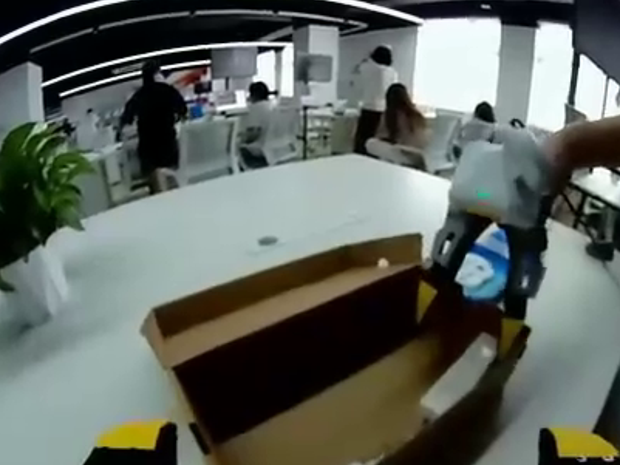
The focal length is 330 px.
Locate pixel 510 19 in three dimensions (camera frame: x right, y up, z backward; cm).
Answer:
(263.8, 321.1, -327.6)

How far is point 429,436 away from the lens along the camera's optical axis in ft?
0.61

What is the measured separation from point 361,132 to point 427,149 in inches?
41.78

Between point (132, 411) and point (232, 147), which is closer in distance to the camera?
point (132, 411)

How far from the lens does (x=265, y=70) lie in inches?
252.44

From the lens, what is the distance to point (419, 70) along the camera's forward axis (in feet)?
15.74

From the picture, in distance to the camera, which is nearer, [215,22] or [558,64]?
[558,64]

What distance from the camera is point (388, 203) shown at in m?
0.82

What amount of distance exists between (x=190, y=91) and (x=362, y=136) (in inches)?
193.41

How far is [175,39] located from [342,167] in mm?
6370

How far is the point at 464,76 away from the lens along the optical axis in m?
4.21

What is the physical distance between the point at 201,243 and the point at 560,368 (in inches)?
26.01

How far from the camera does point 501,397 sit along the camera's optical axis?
273mm

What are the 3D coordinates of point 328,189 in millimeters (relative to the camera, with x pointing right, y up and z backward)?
(52, 125, -943)

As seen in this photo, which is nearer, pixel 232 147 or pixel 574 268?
pixel 574 268

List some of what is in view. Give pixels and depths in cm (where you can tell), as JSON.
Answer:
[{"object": "round white table", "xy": [34, 382]}, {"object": "potted plant", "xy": [2, 213]}, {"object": "brown shoe box", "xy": [357, 403], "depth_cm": 29.1}]

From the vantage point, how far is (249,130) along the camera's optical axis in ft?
9.32

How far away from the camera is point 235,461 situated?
0.23m
